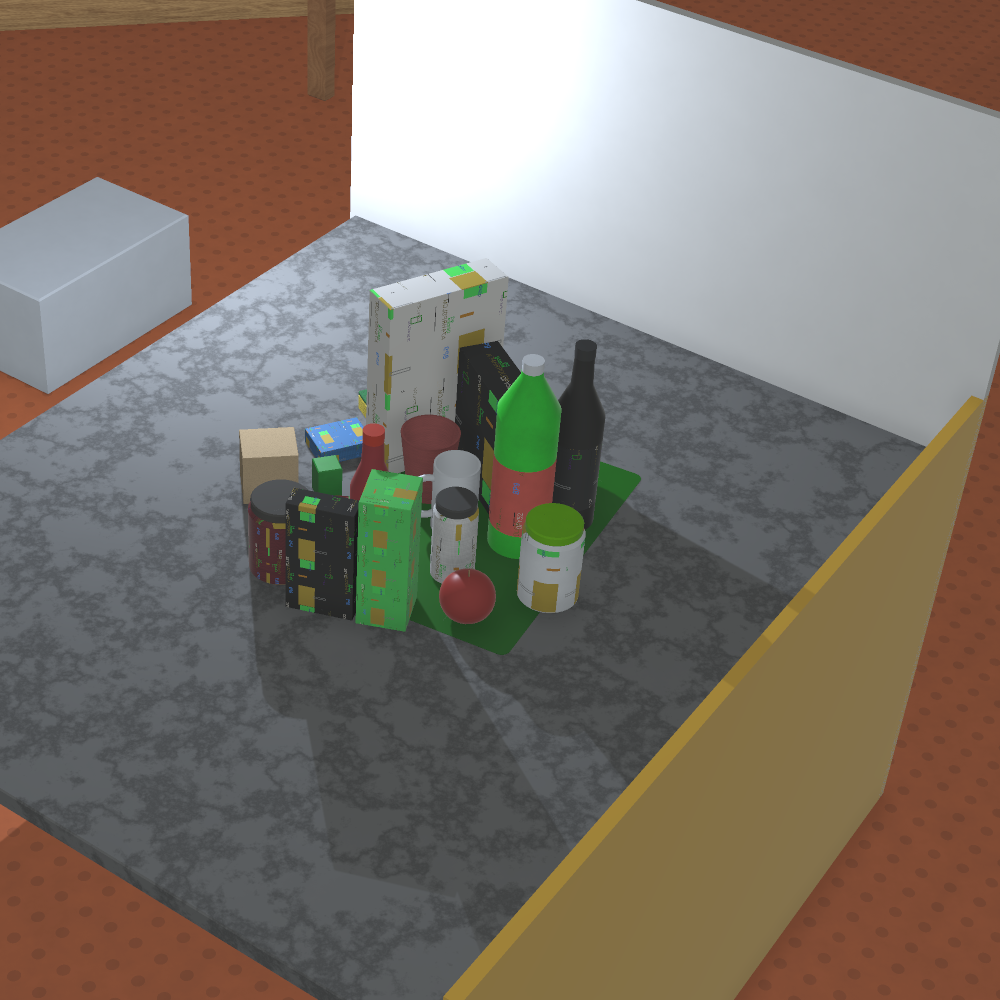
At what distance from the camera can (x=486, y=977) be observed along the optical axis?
80.81 inches

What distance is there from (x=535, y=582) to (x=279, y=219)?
2542 mm

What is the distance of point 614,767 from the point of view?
2467 mm

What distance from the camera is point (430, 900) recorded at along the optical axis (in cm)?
227.7

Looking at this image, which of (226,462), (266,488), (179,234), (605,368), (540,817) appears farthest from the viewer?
(179,234)

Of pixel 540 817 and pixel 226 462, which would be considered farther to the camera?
pixel 226 462

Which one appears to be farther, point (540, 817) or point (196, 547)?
point (196, 547)

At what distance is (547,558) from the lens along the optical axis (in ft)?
8.612

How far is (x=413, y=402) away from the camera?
2.856 meters

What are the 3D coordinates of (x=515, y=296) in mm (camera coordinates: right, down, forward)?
(26, -348, 3338)

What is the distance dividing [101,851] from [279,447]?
0.724 m

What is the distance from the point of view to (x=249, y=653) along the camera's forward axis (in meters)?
2.590

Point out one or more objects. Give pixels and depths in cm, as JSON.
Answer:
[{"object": "bottle", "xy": [522, 455], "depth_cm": 266.8}, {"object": "box", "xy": [336, 439], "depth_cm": 293.7}]

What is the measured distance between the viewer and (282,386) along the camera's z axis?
308.2 centimetres

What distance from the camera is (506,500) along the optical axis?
2.724 meters

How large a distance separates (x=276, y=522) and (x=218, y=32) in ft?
11.618

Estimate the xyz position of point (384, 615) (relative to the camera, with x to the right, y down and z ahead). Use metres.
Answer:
(-0.156, 0.156, 2.631)

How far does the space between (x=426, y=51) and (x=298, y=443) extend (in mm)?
739
